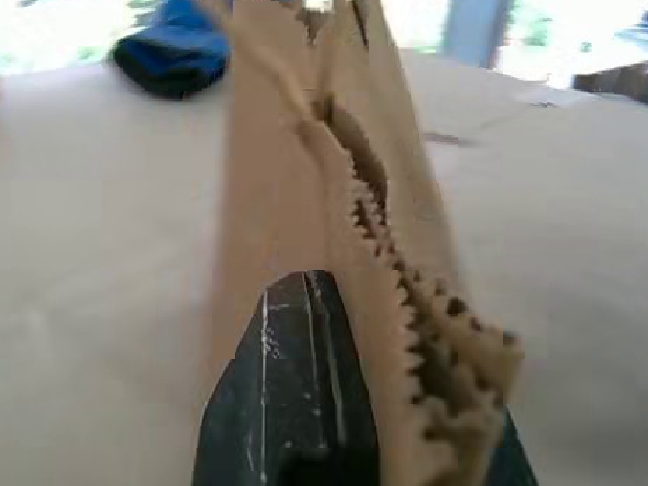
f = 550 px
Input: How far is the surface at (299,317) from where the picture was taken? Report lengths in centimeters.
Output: 7.0
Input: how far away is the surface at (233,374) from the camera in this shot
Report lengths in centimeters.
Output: 6.5
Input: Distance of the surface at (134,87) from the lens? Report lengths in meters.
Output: 0.566
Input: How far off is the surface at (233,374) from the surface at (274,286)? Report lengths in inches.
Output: 0.6
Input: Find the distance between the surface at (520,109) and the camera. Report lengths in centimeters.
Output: 58.5
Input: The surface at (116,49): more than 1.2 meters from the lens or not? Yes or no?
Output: No
